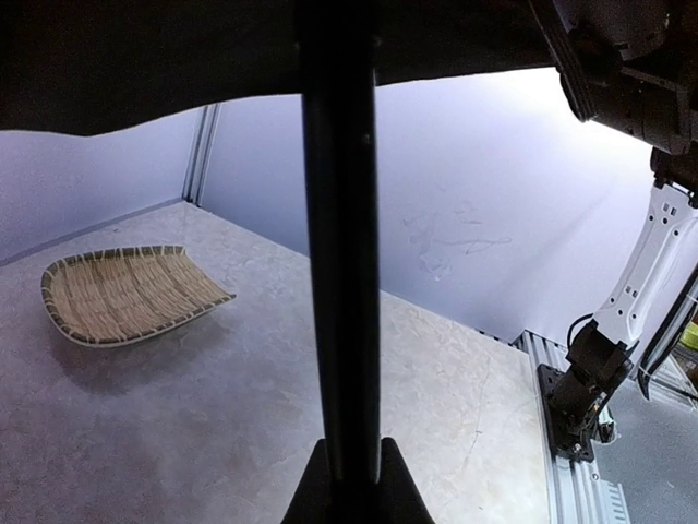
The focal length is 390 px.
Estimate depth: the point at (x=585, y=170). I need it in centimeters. Close to 55.9 centimeters.
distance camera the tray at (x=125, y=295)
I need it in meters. 0.401 meters, roughly.
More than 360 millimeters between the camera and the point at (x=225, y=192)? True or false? true
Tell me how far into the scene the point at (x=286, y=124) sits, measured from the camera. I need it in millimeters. The point at (x=286, y=124) sits about 683 millimeters away.
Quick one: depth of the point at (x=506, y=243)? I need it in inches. It's roughly 25.2 inches from the lens.
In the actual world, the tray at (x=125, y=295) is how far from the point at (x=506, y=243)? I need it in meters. Somewhere around 0.594 meters.
